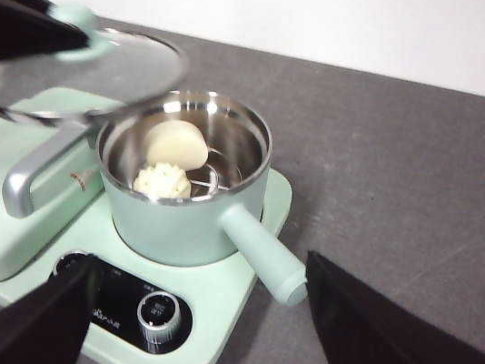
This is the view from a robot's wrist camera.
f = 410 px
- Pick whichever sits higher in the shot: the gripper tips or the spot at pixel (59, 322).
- the gripper tips
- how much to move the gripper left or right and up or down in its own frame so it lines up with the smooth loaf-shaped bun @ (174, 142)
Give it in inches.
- left 1.0in, then down 1.9in
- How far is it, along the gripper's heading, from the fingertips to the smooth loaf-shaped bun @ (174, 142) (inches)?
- 10.7in
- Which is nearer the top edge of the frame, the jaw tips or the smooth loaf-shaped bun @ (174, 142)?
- the smooth loaf-shaped bun @ (174, 142)
